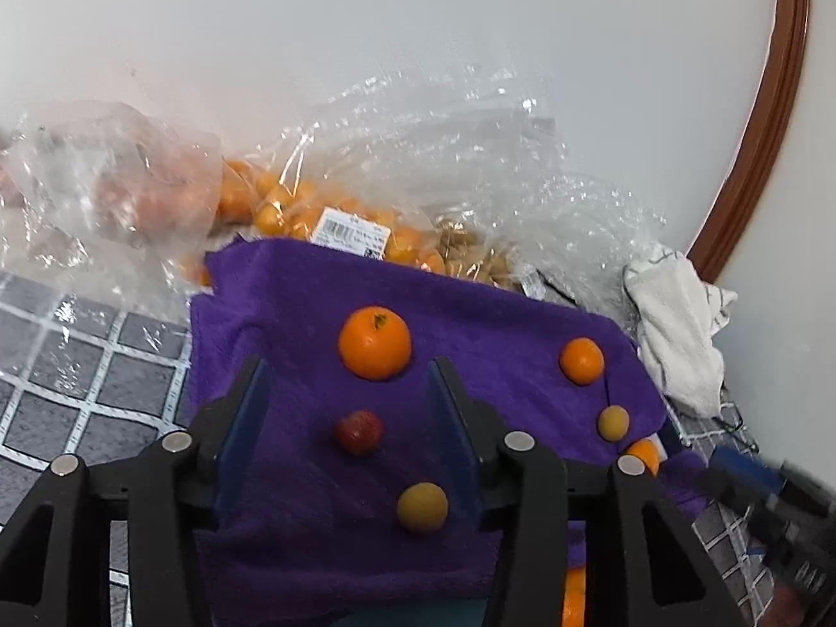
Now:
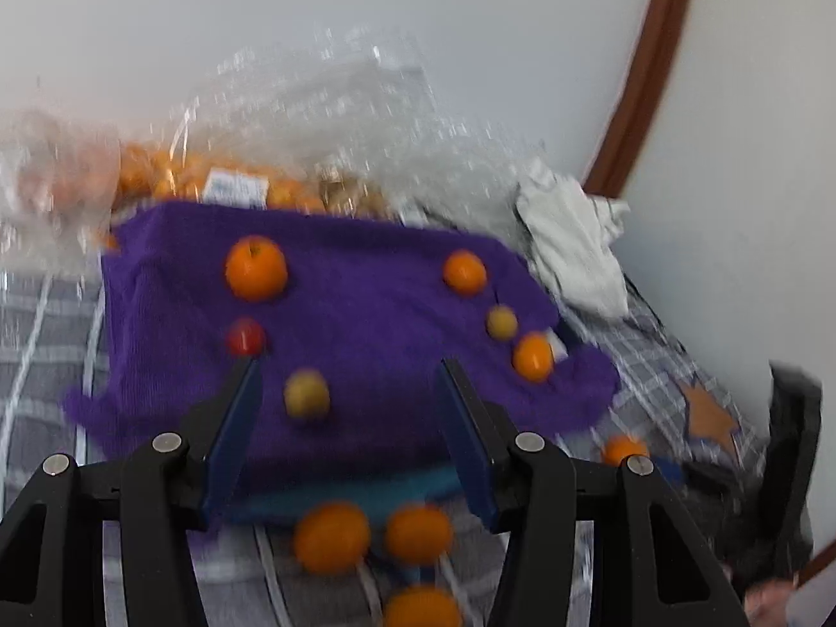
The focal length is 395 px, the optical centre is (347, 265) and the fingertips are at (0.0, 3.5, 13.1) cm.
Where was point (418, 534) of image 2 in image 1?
out of view
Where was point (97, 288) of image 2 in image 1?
[182, 334]
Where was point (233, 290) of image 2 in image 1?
[346, 362]
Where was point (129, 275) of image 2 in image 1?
[225, 334]
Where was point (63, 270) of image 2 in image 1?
[141, 304]
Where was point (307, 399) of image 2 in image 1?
[424, 510]
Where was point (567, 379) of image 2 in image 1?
[663, 483]
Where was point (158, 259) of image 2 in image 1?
[264, 319]
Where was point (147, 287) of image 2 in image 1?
[247, 353]
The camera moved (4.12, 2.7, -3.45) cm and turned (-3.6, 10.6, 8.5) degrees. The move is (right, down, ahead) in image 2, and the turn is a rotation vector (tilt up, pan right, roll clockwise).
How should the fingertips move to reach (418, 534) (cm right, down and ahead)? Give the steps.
In image 1: out of view, so can't triangulate
Estimated depth ~ 14.4 cm
Right of the camera ~ 3.2 cm
Down from the camera ~ 12.0 cm
From the fingertips = (right, down, depth) - fingertips = (3.2, 12.0, 14.4) - (0.0, 3.5, 13.1) = (3.2, 8.5, 1.3) cm
Between the fingers? no
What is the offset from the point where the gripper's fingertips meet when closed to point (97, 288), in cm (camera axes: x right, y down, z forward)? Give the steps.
In image 1: (182, 334)
Lens distortion: large, but it has little effect on this depth
With the camera's turn undone = (182, 334) rotated by (3.6, -10.6, -8.5) degrees = (103, 346)
Parallax in y = 346 - 288 = 58 px
Pixels from centre = 346 - 265 = 81 px
Depth = (focal length * move down - pixels from centre * move ahead) / parallax = (395 * 2.7 - 81 * (-3.45)) / 58 = (1066.5 - (-279.45)) / 58 = 1345.95 / 58 = 23.2 cm
Right of the camera ~ -17.2 cm
Down from the camera ~ 1.6 cm
From the fingertips = (right, down, depth) - fingertips = (-17.2, 1.6, 23.2) - (0.0, 3.5, 13.1) = (-17.2, -1.9, 10.1) cm
Between the fingers? no
